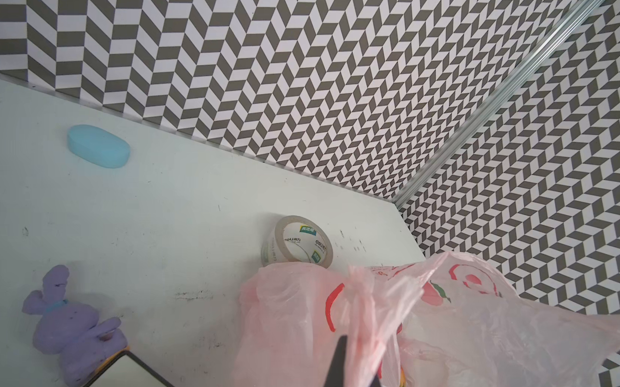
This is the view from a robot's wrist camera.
How far does the camera sit from pixel (295, 29)? (in cm)
43.6
Between pixel (441, 201) and pixel (295, 29), how far is it? (in cm)
59.5
Judging by depth only, is pixel (441, 201) nearer to the viewer than pixel (191, 148)? Yes or no?
No
Find the depth of pixel (575, 125). (in cm)
49.8
